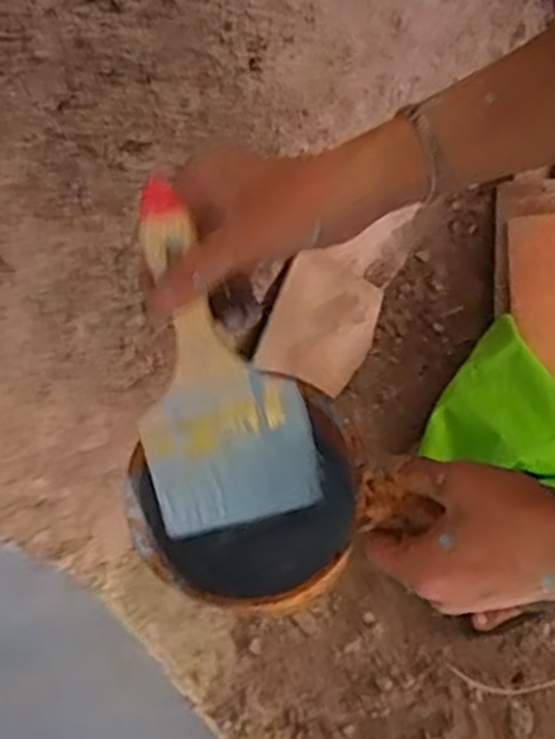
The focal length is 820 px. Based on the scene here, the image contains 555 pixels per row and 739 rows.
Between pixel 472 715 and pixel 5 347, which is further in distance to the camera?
pixel 472 715

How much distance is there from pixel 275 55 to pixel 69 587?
0.801m

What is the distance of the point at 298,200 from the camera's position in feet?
1.394

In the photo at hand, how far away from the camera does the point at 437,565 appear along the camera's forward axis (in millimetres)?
436

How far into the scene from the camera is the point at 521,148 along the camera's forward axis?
1.457 ft

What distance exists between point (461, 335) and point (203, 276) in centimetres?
115.1

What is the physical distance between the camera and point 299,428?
1.575 ft

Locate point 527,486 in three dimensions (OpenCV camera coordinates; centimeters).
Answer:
(13.1, 6.1, 42.6)

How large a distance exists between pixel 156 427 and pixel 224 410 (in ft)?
0.132

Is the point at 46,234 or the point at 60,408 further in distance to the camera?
the point at 60,408

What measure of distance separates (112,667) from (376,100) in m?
0.942

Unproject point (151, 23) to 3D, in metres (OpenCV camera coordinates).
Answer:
(-0.110, -0.303, 0.708)

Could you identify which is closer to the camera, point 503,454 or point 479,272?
point 503,454

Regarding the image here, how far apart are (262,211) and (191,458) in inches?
5.81

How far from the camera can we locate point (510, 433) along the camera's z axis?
50.74 inches

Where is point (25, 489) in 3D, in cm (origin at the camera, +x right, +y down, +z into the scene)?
(-29.9, 14.1, 102.9)

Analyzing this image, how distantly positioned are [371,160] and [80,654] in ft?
3.267

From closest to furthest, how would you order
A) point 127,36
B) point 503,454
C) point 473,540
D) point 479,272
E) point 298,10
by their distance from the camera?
1. point 473,540
2. point 127,36
3. point 298,10
4. point 503,454
5. point 479,272

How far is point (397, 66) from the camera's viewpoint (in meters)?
1.264

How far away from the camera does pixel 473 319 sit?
5.018ft

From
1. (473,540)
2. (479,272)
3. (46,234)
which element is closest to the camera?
(473,540)

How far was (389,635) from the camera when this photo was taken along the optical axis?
1341 mm

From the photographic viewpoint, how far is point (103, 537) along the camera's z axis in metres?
1.259
